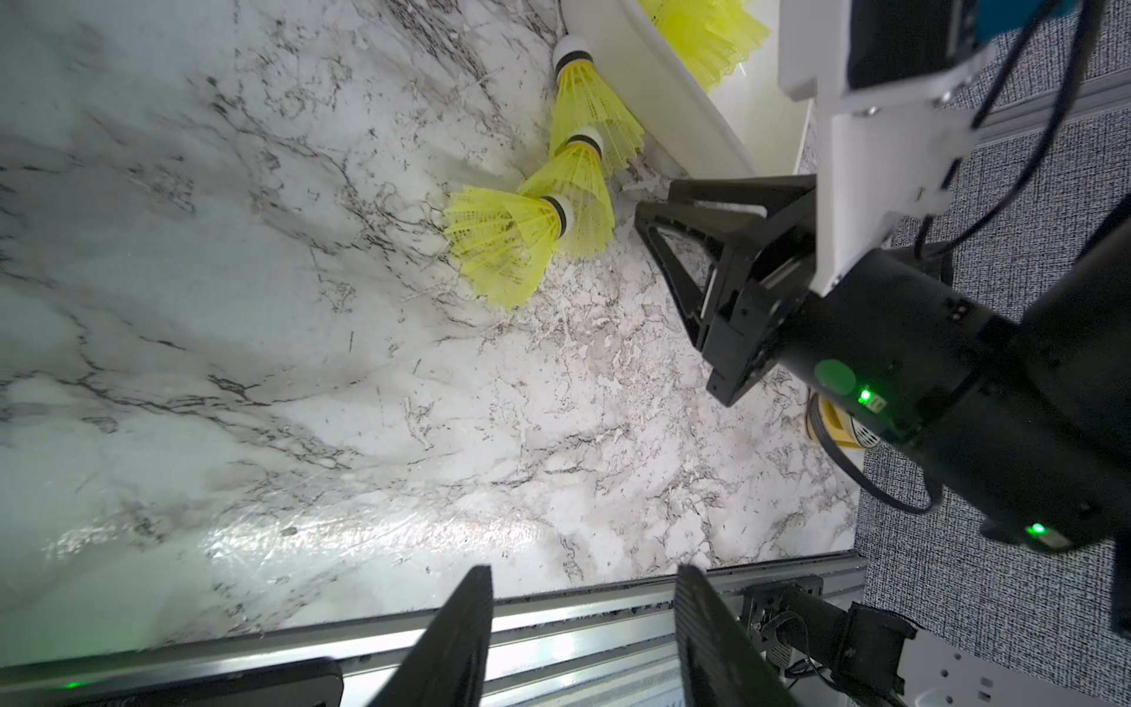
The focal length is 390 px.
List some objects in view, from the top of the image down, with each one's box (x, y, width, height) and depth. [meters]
- yellow shuttlecock: [639, 0, 131, 90]; 0.292 m
- yellow shuttlecock: [550, 35, 94, 141]; 0.250 m
- yellow shuttlecock: [518, 127, 97, 131]; 0.239 m
- yellow shuttlecock: [444, 187, 130, 122]; 0.223 m

